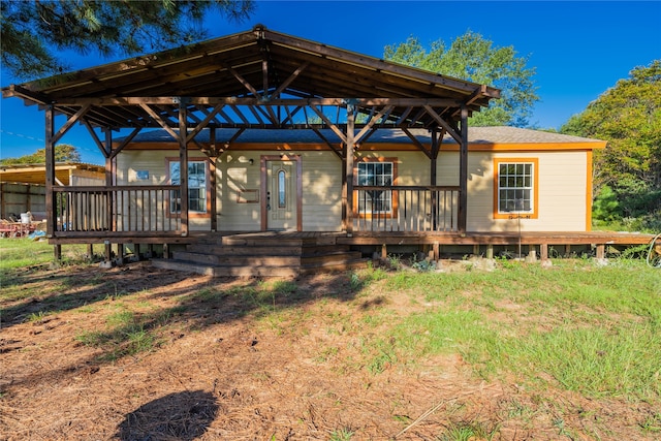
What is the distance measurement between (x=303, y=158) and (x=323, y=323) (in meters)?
6.25

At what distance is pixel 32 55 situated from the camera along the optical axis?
13.9 feet

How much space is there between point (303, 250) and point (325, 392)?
4.40 meters

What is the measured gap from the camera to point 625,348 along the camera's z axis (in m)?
3.07

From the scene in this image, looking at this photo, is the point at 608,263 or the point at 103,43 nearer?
the point at 103,43

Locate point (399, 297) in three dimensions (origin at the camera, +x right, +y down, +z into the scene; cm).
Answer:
(103, 116, 496)

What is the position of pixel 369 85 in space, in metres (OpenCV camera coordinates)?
(0.87, -3.04, 7.45)

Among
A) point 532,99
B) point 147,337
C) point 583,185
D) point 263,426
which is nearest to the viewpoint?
point 263,426

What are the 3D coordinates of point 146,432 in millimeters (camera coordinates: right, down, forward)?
(-1175, 1349, 2109)

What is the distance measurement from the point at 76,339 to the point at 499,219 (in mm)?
9531

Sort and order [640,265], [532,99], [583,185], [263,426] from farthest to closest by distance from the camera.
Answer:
[532,99], [583,185], [640,265], [263,426]

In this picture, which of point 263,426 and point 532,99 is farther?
point 532,99

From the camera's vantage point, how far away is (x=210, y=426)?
2.18m

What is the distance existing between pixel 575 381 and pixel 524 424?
787 millimetres

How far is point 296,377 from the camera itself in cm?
281

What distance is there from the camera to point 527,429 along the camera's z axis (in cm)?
215

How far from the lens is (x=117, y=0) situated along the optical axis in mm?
4082

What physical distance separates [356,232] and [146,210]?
626cm

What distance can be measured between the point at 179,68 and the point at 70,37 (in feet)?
8.60

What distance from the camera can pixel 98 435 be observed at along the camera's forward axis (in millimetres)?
2082

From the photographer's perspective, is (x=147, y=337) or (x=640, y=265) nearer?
(x=147, y=337)

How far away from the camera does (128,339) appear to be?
3.53 m

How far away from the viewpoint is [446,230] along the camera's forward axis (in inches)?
313
